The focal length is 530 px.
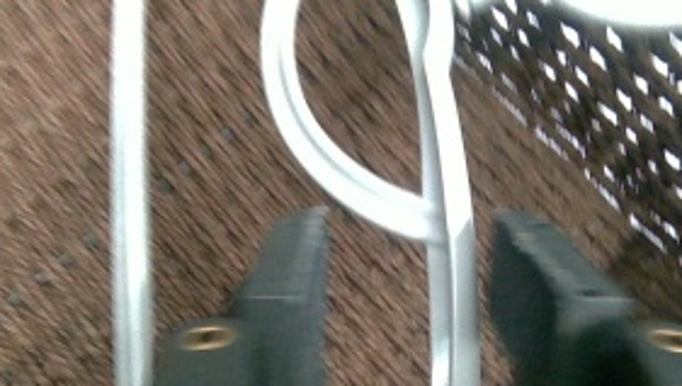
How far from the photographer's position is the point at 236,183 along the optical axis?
0.683 ft

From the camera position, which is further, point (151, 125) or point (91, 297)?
point (151, 125)

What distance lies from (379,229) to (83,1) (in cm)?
15.7

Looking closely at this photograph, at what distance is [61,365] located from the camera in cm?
18.3

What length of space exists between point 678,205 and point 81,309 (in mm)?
223

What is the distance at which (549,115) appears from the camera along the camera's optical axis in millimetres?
217

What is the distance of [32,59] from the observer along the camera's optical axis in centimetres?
21.9

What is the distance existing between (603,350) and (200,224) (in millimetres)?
161

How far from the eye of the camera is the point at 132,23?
22.6 cm

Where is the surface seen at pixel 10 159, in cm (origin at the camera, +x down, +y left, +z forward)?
(-1.3, 12.5, 20.4)

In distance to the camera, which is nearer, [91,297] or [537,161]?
[91,297]

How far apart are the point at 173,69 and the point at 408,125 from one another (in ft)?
0.325

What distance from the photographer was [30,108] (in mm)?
211

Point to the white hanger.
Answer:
(447,292)

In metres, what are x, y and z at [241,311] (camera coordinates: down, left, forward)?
(0.017, 0.014, 0.076)

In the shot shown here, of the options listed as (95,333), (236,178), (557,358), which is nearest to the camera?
(557,358)

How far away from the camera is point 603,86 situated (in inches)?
7.33

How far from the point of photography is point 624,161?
200 millimetres
